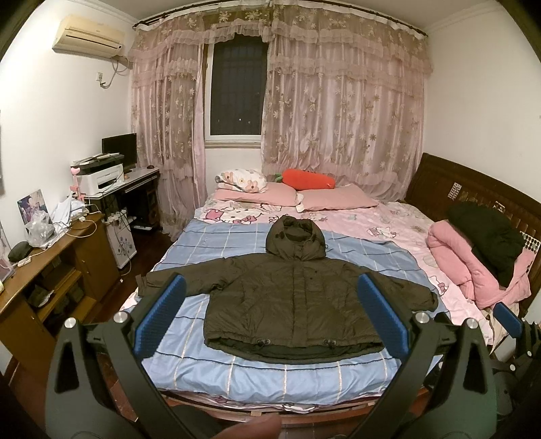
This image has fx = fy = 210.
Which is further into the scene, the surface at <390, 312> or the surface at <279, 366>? surface at <279, 366>
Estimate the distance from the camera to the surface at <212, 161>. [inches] 79.2
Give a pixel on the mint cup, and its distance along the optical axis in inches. not found
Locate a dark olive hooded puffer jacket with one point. <290, 297>
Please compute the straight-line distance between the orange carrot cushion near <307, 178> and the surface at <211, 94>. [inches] 51.0
